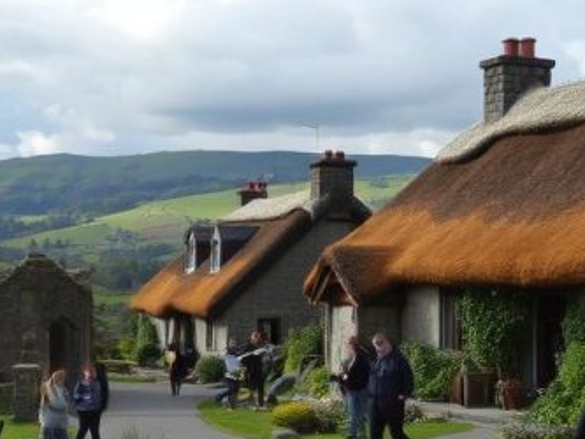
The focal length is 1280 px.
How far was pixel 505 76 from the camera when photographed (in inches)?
1281

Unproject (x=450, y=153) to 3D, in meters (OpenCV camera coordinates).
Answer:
(4.03, -1.67, 32.22)

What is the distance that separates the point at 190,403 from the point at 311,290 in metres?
5.07

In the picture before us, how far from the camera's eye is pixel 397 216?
3120cm

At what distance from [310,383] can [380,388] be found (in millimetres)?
15766

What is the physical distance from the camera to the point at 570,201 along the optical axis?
79.1 feet

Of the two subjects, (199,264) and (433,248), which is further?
(199,264)

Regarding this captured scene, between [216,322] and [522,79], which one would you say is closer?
[522,79]

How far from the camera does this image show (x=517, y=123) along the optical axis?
98.1 ft

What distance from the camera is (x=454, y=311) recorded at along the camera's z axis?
1060 inches

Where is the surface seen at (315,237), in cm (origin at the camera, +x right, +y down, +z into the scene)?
(80, 61, 4315)

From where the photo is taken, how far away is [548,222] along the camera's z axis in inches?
942

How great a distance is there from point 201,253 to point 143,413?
18.4m

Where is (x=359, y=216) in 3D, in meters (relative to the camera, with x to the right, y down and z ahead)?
(2.37, -0.10, 44.86)

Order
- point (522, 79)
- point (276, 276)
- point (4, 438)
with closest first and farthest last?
point (4, 438)
point (522, 79)
point (276, 276)

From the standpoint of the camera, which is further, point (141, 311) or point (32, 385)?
point (141, 311)

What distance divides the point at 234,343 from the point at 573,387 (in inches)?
655

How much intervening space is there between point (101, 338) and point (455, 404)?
33.3m

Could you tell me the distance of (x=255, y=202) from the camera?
5088 cm

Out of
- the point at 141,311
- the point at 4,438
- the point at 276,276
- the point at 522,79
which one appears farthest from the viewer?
the point at 141,311

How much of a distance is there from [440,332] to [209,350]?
61.1 ft

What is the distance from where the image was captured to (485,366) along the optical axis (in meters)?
25.2

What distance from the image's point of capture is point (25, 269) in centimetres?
3684
